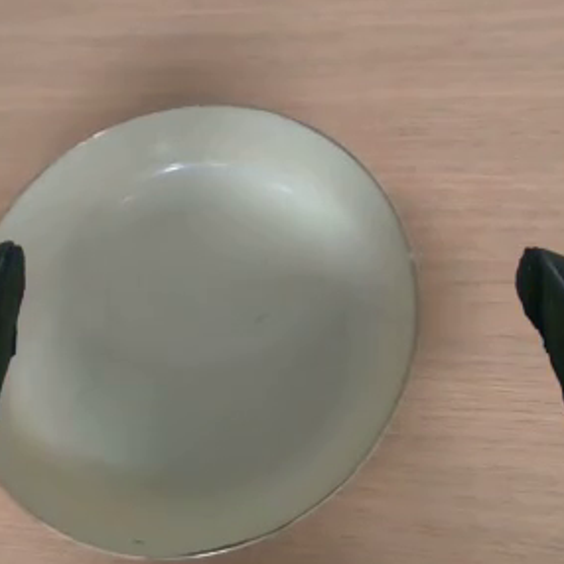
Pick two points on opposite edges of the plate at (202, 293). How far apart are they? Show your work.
True span ~ 15.1 cm
Opposite edges: (195, 554), (208, 106)
Span in the image = sqrt((208 - 195)**2 + (554 - 106)**2) = 448 px
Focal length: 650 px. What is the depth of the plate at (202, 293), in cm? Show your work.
Depth = focal length * true span / span in the image = 650 * 15.1 / 448 = 21.9 cm
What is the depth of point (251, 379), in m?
0.21
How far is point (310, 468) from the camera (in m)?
0.19
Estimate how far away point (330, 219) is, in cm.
22.2
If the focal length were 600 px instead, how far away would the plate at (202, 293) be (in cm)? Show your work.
Depth = focal length * true span / span in the image = 600 * 15.1 / 448 = 20.2 cm
